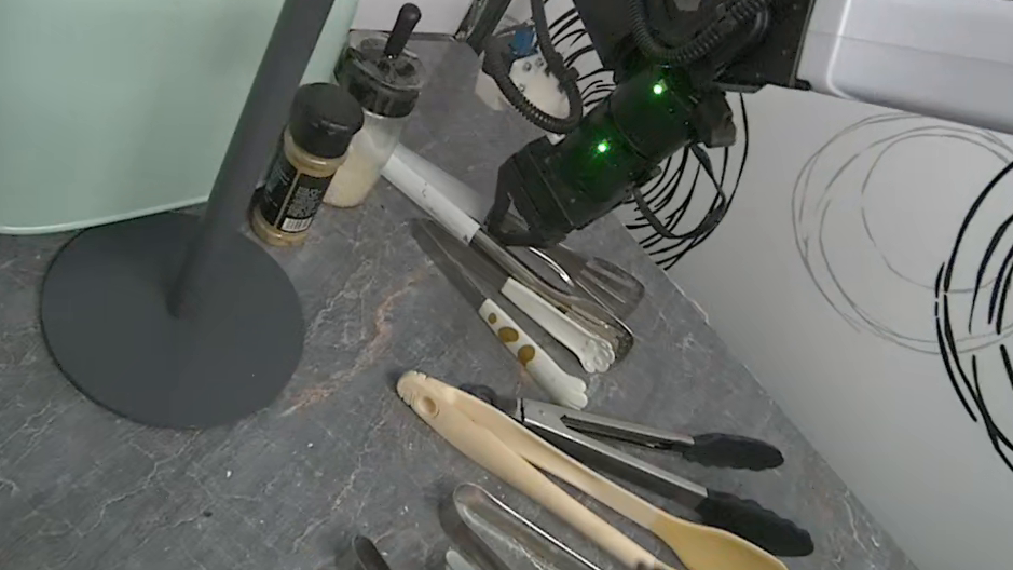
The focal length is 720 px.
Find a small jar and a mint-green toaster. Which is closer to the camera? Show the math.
Small jar: at (320, 131), depth ≈ 42.6 cm
Mint-green toaster: at (54, 99), depth ≈ 33.5 cm
Compare the depths: 33.5 < 42.6
Closer to the camera: mint-green toaster
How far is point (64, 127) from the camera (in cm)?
34.6
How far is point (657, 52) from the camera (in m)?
0.440
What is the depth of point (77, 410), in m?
0.346
